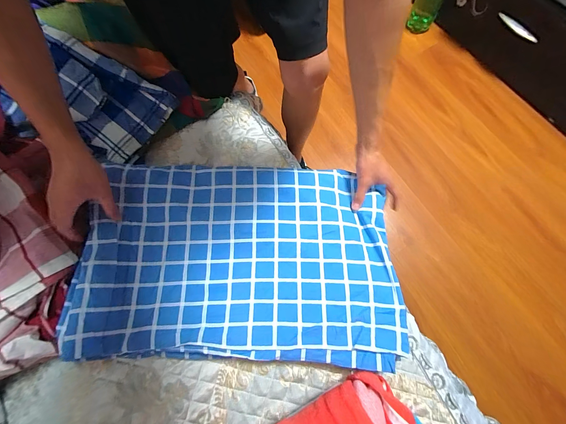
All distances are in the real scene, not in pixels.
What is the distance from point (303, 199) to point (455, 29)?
110.9 cm

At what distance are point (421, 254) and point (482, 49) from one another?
0.841 m

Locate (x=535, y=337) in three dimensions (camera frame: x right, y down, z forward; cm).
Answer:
(75.5, 37.4, 75.6)

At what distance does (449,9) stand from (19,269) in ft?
4.978

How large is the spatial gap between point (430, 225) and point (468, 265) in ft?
0.538

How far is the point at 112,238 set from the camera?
0.420 metres

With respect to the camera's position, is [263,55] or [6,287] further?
[263,55]

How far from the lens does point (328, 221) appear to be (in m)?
0.468

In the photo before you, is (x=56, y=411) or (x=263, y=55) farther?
(x=263, y=55)

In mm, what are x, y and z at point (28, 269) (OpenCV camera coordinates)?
(-376, 85, 374)

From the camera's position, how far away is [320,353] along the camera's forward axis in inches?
15.58

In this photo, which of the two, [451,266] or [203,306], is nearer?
[203,306]

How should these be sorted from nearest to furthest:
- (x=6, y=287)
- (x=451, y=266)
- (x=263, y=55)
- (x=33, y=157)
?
(x=6, y=287)
(x=33, y=157)
(x=451, y=266)
(x=263, y=55)

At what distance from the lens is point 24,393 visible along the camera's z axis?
0.416 m

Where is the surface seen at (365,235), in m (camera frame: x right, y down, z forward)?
(0.154, 0.044, 0.472)

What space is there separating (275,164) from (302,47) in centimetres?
21.5

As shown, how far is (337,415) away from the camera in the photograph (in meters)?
0.313

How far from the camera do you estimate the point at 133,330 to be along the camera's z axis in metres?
0.403

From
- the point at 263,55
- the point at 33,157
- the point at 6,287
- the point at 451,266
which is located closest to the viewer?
the point at 6,287

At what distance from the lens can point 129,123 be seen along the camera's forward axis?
51.6 centimetres

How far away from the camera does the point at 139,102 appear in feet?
1.736

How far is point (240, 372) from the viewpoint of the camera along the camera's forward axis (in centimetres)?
43.3

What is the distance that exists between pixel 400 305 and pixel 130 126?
1.997 ft
